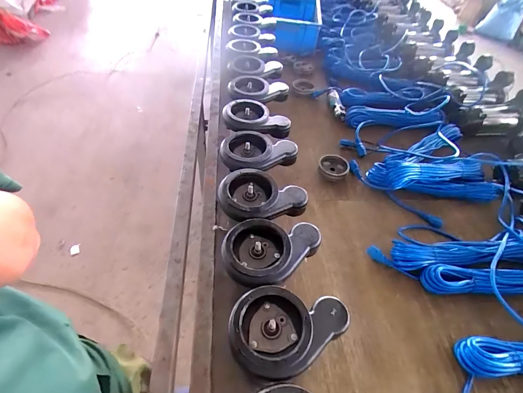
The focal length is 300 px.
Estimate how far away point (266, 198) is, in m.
0.572
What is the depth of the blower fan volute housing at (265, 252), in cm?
50.4
